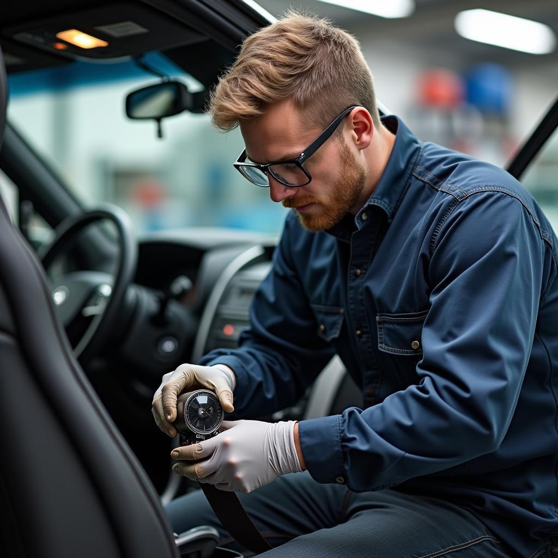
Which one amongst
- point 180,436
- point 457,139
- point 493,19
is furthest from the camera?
point 457,139

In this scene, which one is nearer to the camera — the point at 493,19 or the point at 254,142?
the point at 254,142

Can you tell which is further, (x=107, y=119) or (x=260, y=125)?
(x=107, y=119)

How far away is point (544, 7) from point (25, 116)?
8695mm

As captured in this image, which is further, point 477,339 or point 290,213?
point 290,213

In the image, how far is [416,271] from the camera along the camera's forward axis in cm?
133

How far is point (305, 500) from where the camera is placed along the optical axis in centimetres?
161

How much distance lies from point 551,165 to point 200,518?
572 inches

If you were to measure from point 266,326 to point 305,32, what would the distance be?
682 millimetres

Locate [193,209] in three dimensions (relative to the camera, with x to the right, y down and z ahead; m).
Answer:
(-1.61, -1.31, 13.54)

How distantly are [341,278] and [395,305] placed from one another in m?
0.21

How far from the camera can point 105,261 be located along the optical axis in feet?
8.87

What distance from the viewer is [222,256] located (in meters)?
2.46

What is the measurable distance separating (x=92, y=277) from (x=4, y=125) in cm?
150

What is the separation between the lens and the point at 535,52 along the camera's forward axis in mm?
14758

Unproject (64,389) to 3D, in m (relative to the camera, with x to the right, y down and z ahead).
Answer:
(-0.26, 0.14, 0.87)

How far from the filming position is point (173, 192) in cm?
1380

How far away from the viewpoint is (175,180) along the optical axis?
13703 millimetres

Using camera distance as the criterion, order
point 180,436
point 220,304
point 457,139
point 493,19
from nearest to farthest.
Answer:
point 180,436
point 220,304
point 493,19
point 457,139

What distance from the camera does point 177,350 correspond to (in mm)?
2318

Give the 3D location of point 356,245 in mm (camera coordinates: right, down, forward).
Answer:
(159, -69, 1470)

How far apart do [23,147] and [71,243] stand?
383mm

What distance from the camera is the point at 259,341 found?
1744 millimetres
